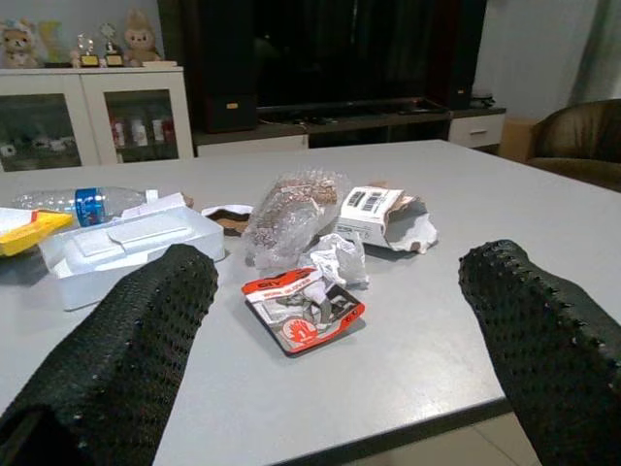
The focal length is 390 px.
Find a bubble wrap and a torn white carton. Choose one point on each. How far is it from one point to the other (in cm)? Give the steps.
Bubble wrap: at (303, 201), depth ≈ 37.2 cm
Torn white carton: at (389, 218), depth ≈ 39.7 cm
Gap in the image plane ≈ 8.8 cm
Depth gap = 39.7 − 37.2 = 2.5 cm
Straight-line distance = √(gap in the image plane² + depth gap²) = √(8.8² + 2.5²) = 9.1 cm
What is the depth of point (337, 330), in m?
0.274
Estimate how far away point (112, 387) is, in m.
0.058
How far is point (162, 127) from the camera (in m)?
1.532
